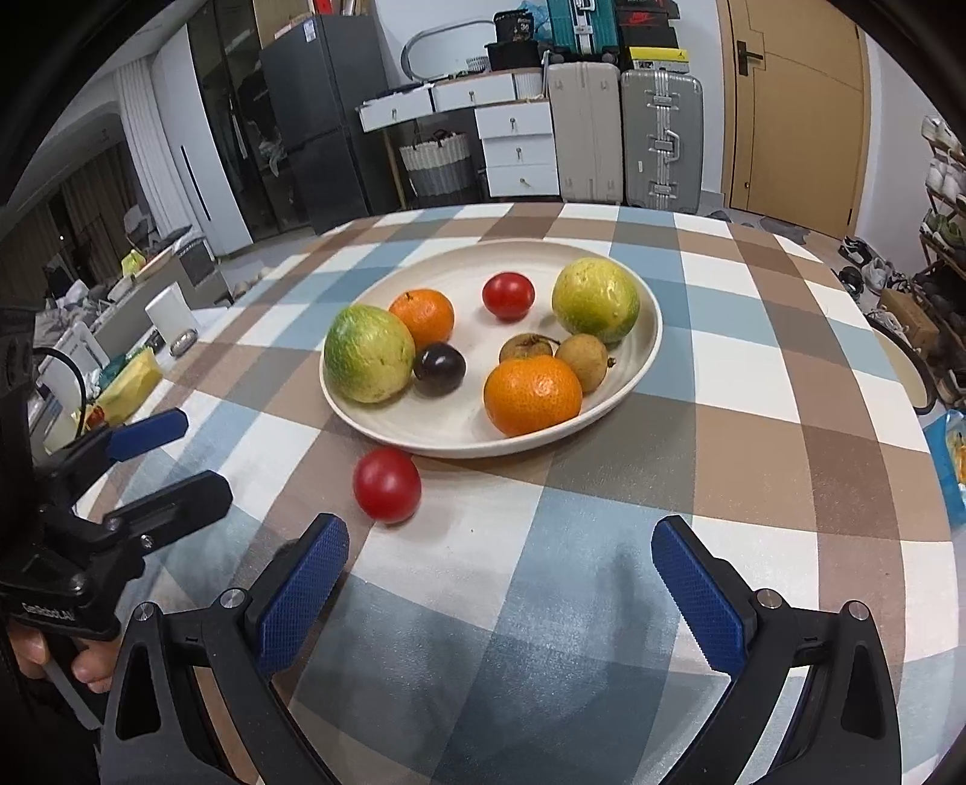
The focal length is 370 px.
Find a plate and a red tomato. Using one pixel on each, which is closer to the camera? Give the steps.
Plate: pixel (649, 339), depth ≈ 17.8 cm
Red tomato: pixel (387, 485), depth ≈ 13.5 cm
Depths: 13.5 < 17.8
Answer: red tomato
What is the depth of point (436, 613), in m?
0.12
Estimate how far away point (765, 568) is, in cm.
10.9
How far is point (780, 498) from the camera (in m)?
0.13
